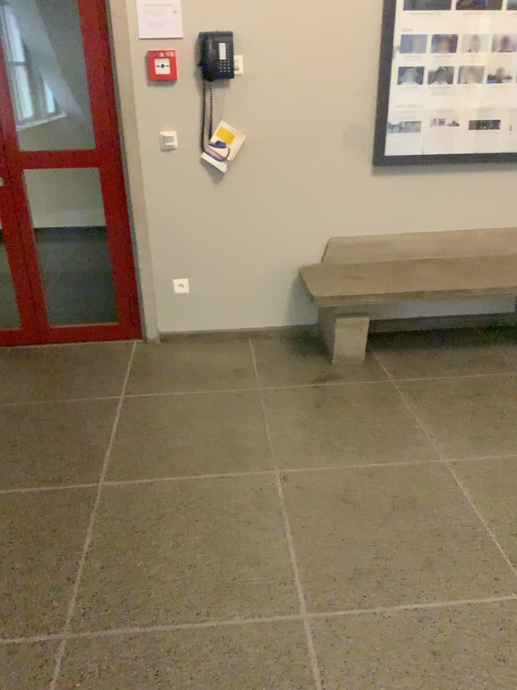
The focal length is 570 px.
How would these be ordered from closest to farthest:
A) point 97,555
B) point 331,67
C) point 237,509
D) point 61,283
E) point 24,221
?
point 97,555 < point 237,509 < point 331,67 < point 24,221 < point 61,283

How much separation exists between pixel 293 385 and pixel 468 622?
1.48 metres

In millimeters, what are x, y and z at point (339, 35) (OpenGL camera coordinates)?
(409, 1508, -2865)

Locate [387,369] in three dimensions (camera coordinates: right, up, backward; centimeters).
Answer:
(70, -17, -309)

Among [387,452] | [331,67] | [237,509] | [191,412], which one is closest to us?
[237,509]

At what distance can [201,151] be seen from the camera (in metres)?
3.02

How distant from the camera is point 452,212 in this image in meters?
3.29

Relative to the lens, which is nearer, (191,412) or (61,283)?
(191,412)

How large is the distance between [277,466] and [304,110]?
1.84m

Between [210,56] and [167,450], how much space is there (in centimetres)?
188

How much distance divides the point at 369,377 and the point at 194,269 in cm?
116

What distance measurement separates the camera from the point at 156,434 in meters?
2.55

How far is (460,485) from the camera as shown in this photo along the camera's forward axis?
7.17 feet

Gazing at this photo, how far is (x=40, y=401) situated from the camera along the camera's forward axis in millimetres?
2836

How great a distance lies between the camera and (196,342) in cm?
342

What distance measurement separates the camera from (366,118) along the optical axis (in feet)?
9.96

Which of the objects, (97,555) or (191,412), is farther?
(191,412)

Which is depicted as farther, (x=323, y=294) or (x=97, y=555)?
(x=323, y=294)

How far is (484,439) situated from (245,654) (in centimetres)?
139

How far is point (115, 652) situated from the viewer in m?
1.58

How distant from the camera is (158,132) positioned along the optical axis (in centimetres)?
297

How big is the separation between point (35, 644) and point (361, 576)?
3.19ft

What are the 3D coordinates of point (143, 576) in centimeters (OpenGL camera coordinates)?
(-36, -76, -181)
